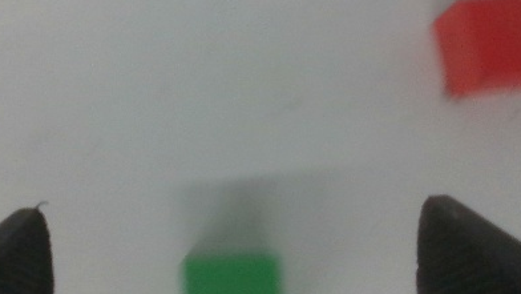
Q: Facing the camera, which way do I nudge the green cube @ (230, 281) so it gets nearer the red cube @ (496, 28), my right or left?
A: Left.
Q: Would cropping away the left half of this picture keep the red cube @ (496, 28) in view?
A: Yes.
